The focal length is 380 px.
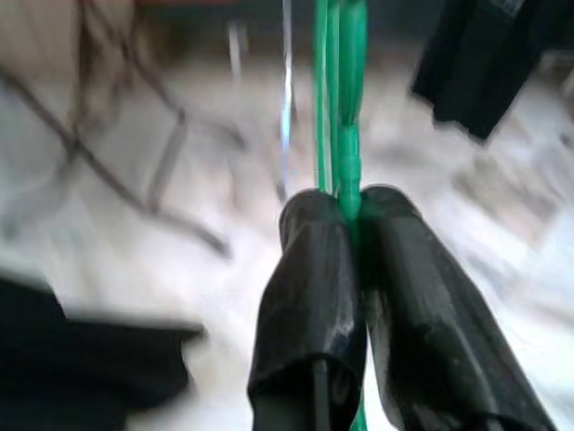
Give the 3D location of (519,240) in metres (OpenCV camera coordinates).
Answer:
(0.674, 0.071, 1.082)

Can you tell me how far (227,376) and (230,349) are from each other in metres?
0.057

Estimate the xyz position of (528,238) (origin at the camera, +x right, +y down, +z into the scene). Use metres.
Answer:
(0.701, 0.066, 1.086)

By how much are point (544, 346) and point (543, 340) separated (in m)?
0.016

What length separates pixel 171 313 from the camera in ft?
2.903

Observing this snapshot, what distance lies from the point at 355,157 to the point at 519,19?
3.542 feet

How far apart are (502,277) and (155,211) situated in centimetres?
92.1

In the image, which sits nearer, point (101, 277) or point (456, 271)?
point (456, 271)

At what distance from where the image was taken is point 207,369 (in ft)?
2.699

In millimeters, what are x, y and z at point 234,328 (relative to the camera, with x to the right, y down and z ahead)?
(-122, 262, 876)

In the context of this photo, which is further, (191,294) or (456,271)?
(191,294)

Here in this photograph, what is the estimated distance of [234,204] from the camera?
3.694 feet

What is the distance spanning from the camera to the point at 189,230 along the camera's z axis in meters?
1.047

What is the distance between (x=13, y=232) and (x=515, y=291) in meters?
1.323

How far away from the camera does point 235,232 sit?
105.3cm

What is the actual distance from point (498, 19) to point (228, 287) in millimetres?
952

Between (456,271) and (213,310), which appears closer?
(456,271)

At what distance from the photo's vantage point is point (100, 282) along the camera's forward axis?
35.99 inches

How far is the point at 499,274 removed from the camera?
1.001 m

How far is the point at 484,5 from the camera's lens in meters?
0.943

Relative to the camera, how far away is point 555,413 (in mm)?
804
